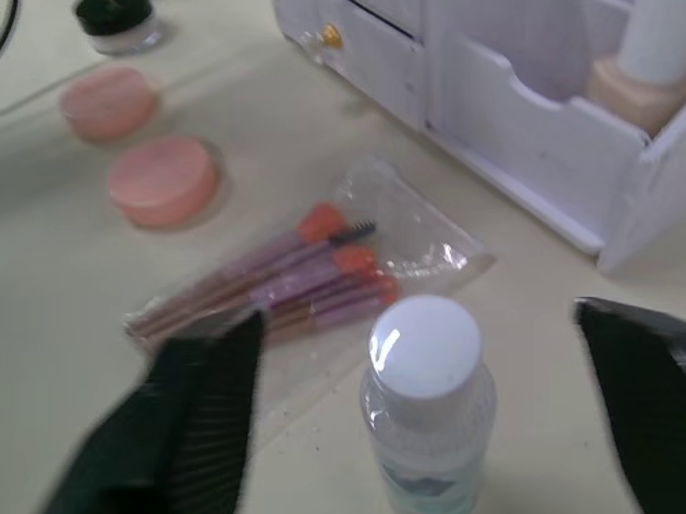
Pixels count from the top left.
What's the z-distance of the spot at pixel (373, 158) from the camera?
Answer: Roughly 29.3cm from the viewpoint.
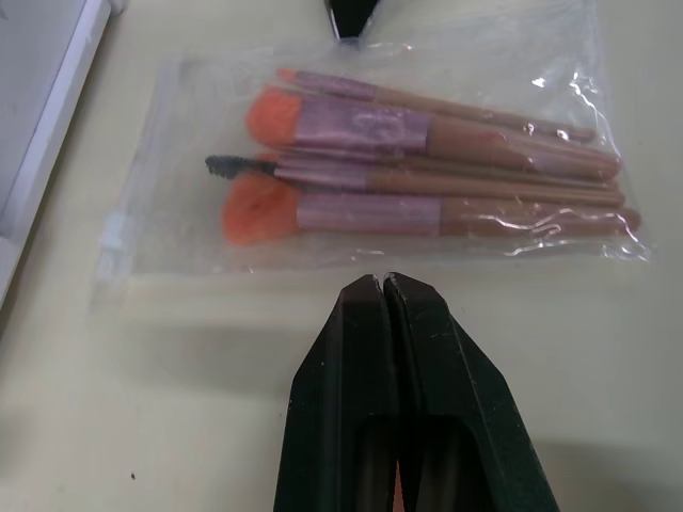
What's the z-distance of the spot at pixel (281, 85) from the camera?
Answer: Roughly 14.6cm from the viewpoint.
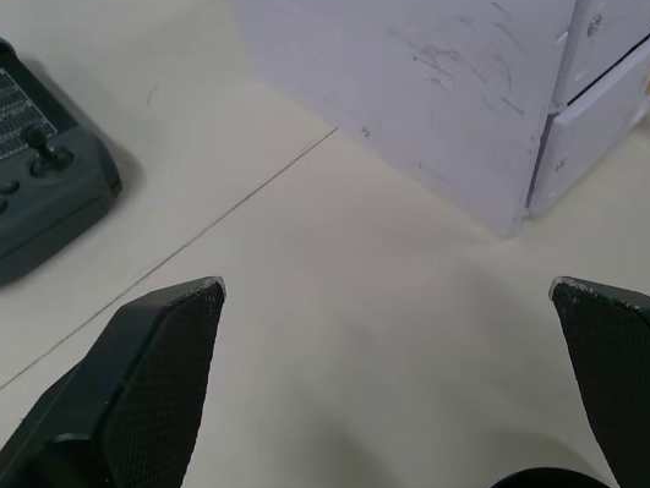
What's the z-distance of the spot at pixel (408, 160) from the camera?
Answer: Roughly 22.9cm from the viewpoint.
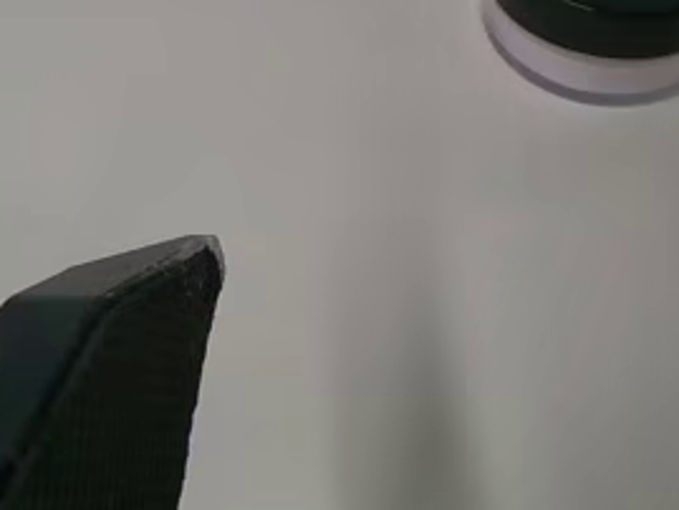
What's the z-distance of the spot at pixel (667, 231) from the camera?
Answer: Roughly 17.0cm from the viewpoint.
